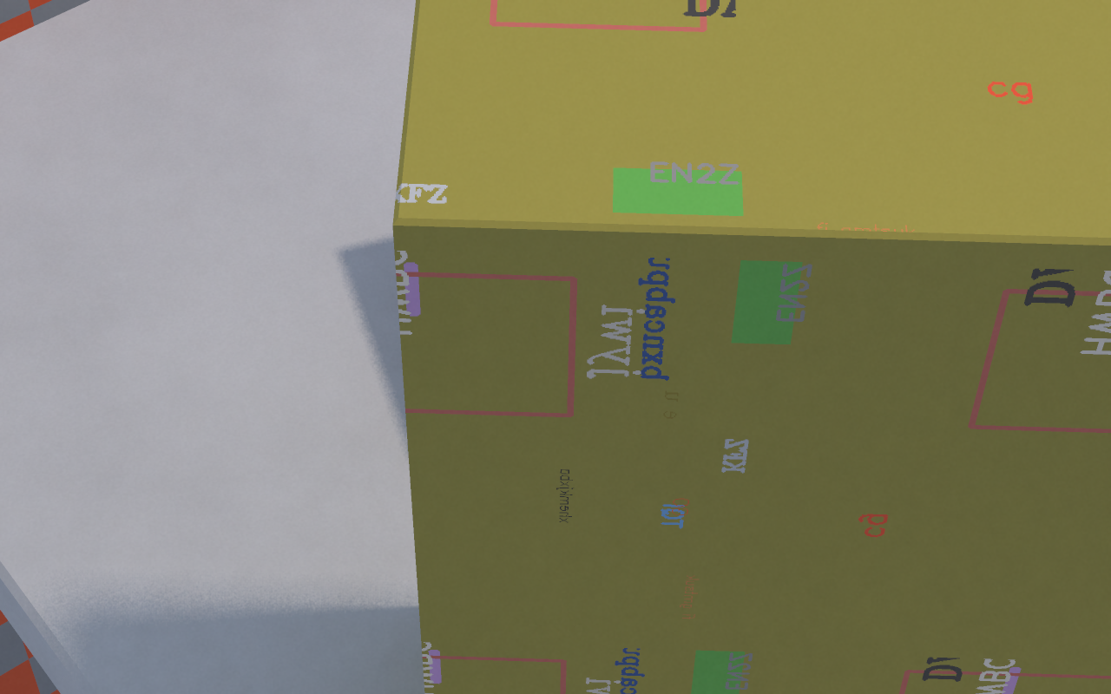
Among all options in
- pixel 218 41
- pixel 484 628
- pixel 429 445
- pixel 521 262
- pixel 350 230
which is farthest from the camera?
pixel 218 41

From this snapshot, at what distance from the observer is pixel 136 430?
1.763ft

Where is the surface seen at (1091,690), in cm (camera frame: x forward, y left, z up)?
(41.1, -10.1, -6.5)

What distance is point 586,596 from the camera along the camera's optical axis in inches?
15.40

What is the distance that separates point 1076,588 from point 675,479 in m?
0.078

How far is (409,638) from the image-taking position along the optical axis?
50.0 centimetres

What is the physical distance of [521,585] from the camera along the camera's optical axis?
389mm

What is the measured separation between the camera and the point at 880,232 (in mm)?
316

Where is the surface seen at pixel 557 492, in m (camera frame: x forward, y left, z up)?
(0.367, 0.000, -0.024)

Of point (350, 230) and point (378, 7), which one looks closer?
point (350, 230)

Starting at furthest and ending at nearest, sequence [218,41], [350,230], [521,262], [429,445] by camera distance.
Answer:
[218,41]
[350,230]
[429,445]
[521,262]

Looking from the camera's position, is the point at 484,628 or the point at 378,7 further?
the point at 378,7

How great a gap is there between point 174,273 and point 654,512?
0.236 meters

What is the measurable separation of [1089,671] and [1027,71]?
0.127 meters

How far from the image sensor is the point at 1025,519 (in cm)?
36.9

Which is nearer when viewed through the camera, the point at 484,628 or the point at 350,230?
the point at 484,628

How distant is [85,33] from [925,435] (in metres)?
0.355

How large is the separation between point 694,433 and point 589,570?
1.72 inches

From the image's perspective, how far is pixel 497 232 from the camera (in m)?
0.317

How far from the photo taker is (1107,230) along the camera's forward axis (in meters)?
0.317

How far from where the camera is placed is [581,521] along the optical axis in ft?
1.224

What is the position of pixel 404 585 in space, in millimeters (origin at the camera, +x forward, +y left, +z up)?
(509, 35, -56)

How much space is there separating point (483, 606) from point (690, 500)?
0.164 ft
